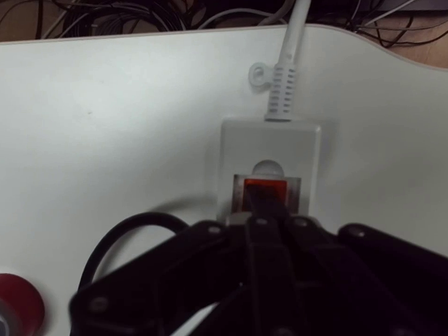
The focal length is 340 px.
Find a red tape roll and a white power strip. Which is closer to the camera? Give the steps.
Red tape roll: pixel (0, 309), depth ≈ 21.5 cm
White power strip: pixel (268, 150), depth ≈ 16.8 cm
Depths: 16.8 < 21.5
Closer to the camera: white power strip
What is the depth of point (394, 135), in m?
0.20
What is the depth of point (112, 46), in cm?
20.1
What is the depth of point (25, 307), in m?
0.22
